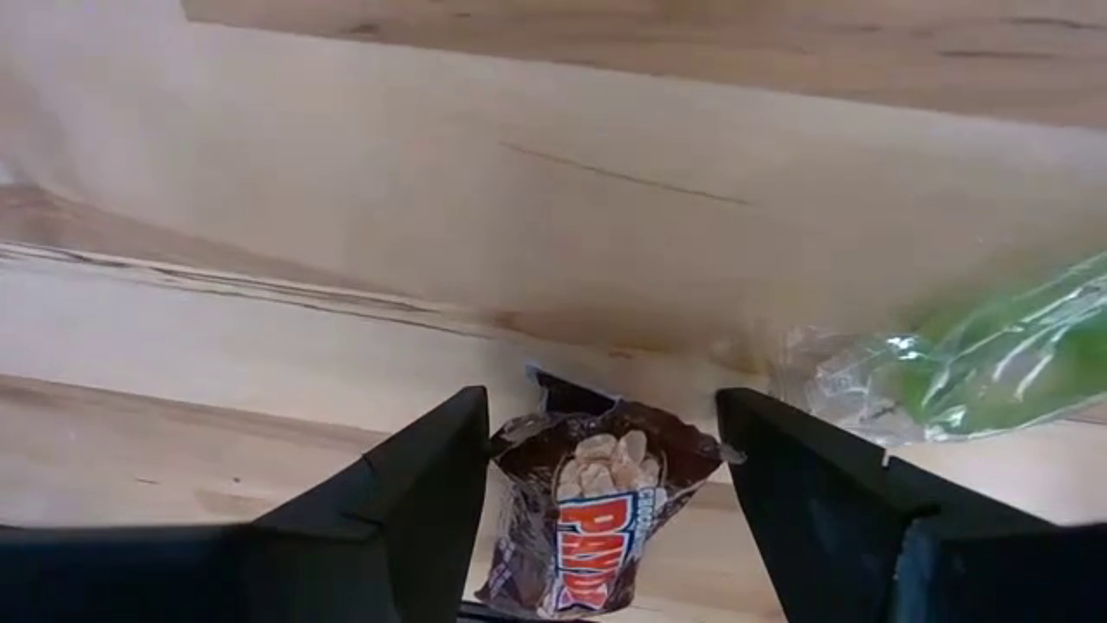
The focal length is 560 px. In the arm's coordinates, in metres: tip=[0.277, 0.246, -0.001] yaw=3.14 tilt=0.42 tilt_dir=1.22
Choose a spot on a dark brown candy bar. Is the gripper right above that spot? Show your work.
Dark brown candy bar: at (597, 502)
Spot straight below the gripper: (618, 408)
Gap right in the image ≈ -0.001 m
Gap up in the image ≈ 0.006 m (as if seen from straight overhead; perspective puts the point's pixel below the landing spot)
Image right, in the arm's axes = (cos(yaw), sin(yaw)) = (cos(3.14), sin(3.14)) = (-1.000, 0.002)
Image up, in the arm's axes = (-sin(yaw), cos(yaw)) = (-0.002, -1.000)
Move = gap right × image right + gap up × image up = -0.001 × (-1.000, 0.002) + 0.006 × (-0.002, -1.000) = (0.001, -0.006) m
Goal = tip + move = (0.277, 0.246) + (0.001, -0.006) = (0.278, 0.240) m
Distance to move = √(0.001² + (-0.006)²) = 0.006 m
Lined up (within 0.02 m)? 0.006 < 0.02, so yes
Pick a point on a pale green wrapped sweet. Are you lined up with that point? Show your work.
Pale green wrapped sweet: at (969, 364)
Spot straight below the gripper: (618, 408)
Gap right in the image ≈ 0.059 m
Gap up in the image ≈ 0.016 m
Image right, in the arm's axes = (cos(yaw), sin(yaw)) = (cos(3.14), sin(3.14)) = (-1.000, 0.002)
Image up, in the arm's axes = (-sin(yaw), cos(yaw)) = (-0.002, -1.000)
Move = gap right × image right + gap up × image up = 0.059 × (-1.000, 0.002) + 0.016 × (-0.002, -1.000) = (-0.059, -0.016) m
Goal = tip + move = (0.277, 0.246) + (-0.059, -0.016) = (0.218, 0.230) m
Distance to move = √((-0.059)² + (-0.016)²) = 0.061 m
Lined up (within 0.02 m)? 0.061 ≥ 0.02, so no
